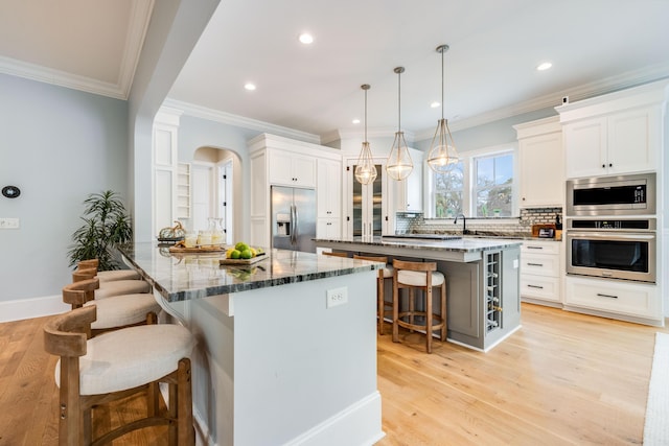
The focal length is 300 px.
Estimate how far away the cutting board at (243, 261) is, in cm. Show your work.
Edges: (218, 262), (268, 257)
Actual size: about 25.3 cm
Size in pixels = sqrt((268 - 218)^2 + (262 - 257)^2) = 50 px
Distance = focal length * actual size / size in pixels = 300 * 25.3 / 50 = 151.8 cm
